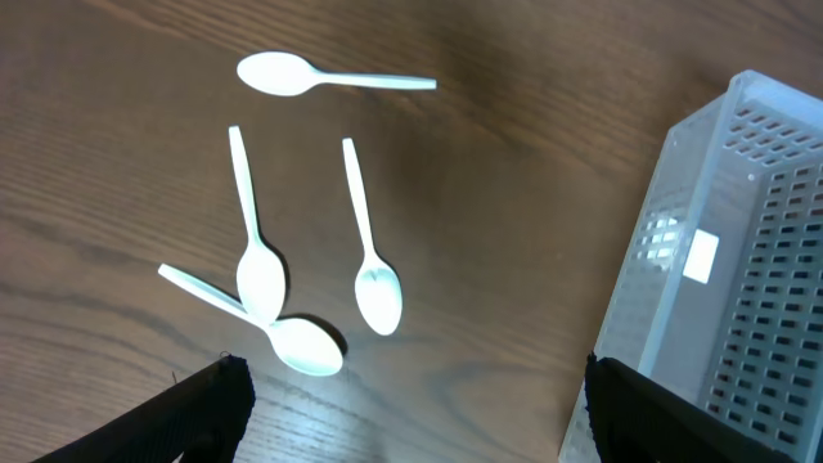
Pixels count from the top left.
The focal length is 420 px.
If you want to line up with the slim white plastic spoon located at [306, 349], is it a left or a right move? left
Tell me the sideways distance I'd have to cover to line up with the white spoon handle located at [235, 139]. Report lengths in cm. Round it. 15 centimetres to the left
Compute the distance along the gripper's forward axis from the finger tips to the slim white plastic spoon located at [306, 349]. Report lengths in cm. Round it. roughly 19 centimetres
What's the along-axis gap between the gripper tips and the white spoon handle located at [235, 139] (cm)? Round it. roughly 28 centimetres
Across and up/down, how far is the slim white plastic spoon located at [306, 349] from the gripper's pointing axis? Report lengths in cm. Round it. 9 centimetres to the left; 16 centimetres down
